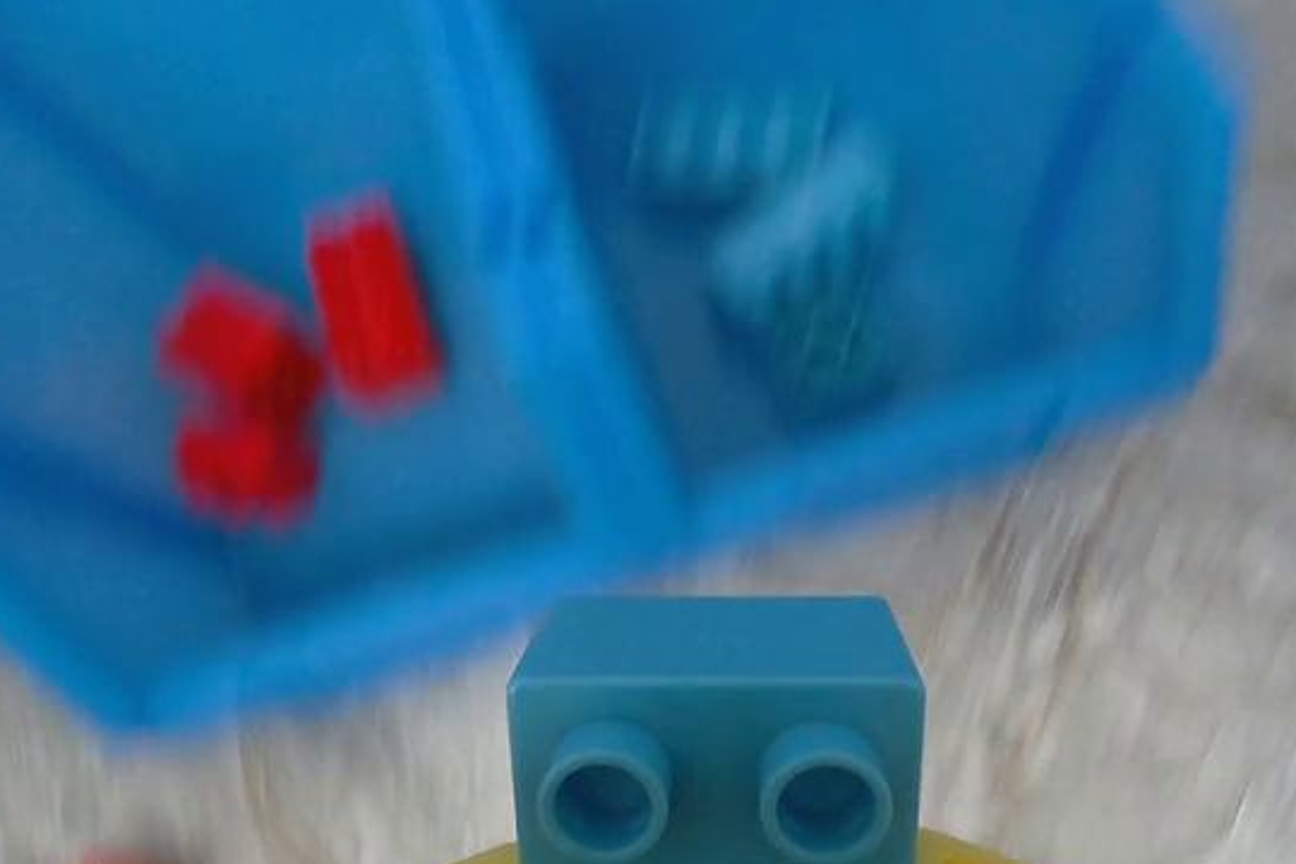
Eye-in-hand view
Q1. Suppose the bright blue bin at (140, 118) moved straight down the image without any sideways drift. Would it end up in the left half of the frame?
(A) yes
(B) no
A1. (A) yes

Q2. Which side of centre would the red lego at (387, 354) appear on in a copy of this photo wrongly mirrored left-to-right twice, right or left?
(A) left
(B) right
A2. (A) left

